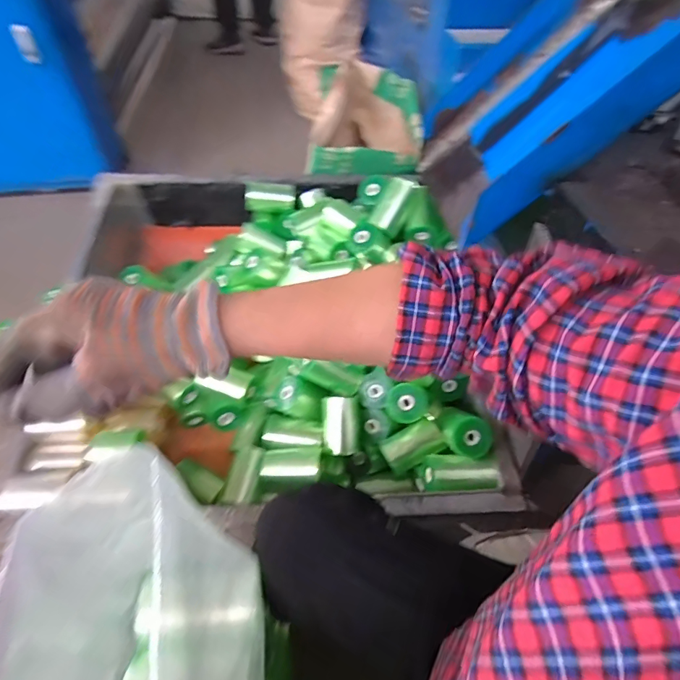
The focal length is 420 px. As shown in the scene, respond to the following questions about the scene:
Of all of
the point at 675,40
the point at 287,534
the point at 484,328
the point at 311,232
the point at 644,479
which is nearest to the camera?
the point at 644,479

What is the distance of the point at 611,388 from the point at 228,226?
1.075m

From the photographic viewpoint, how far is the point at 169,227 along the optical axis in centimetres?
112.7

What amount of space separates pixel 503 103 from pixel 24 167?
1570 millimetres

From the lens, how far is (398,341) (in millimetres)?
279

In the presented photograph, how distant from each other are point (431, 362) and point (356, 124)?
1.238 m

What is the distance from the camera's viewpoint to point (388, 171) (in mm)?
1068

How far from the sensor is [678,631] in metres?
0.162

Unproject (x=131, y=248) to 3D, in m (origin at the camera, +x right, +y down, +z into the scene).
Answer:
(-0.554, -0.243, 1.124)

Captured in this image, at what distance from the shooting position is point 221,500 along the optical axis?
726 mm

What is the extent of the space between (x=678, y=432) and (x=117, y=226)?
119.9 centimetres

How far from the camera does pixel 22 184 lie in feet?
4.985

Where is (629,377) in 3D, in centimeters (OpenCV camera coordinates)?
(14.2, 1.9, 20.8)

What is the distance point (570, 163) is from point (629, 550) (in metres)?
0.609

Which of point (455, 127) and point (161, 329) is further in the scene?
point (455, 127)

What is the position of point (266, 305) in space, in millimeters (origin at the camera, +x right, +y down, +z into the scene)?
(-44, -21, 254)

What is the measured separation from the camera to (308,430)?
0.813 m

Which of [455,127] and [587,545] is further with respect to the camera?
[455,127]

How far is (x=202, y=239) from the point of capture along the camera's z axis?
1.153 meters

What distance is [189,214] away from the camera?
43.86 inches

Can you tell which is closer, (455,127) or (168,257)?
(455,127)

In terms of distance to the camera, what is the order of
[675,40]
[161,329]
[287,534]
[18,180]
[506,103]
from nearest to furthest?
1. [161,329]
2. [287,534]
3. [675,40]
4. [506,103]
5. [18,180]

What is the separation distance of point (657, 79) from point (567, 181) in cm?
15.1
